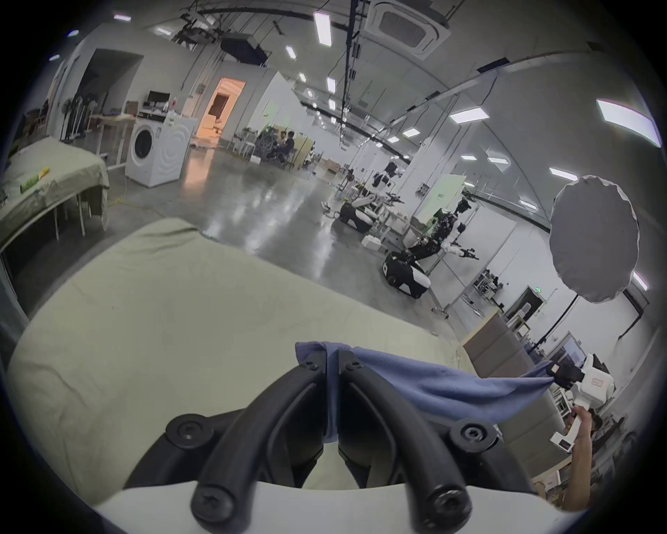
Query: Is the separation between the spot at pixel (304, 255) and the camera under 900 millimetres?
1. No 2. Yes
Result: 1
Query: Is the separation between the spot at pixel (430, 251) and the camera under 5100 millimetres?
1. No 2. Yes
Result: 2
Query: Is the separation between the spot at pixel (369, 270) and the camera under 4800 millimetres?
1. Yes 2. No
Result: 1
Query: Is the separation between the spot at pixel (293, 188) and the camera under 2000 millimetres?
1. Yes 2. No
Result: 2
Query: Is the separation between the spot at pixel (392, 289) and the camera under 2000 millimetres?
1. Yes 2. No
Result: 2
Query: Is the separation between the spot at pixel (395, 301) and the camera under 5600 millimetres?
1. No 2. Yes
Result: 2
